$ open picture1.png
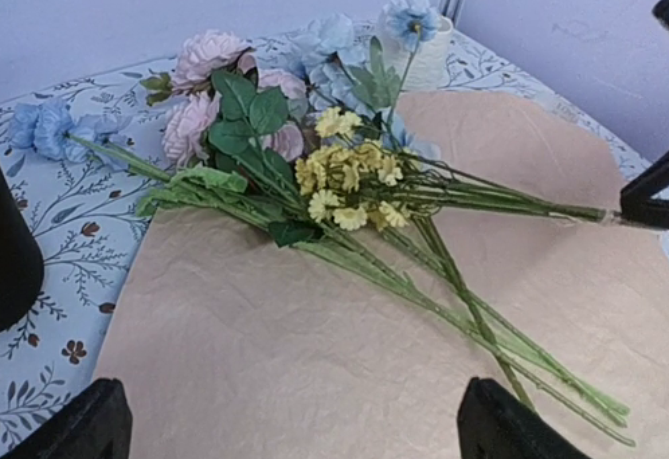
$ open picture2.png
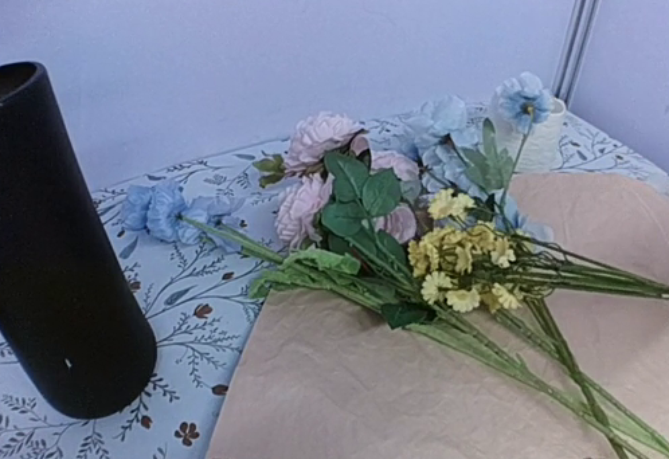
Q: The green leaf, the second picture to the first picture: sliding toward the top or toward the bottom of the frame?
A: Toward the top.
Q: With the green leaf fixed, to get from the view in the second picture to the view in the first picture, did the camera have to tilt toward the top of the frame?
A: No.
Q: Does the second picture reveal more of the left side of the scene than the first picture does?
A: Yes.
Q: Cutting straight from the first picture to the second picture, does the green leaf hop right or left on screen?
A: Right.
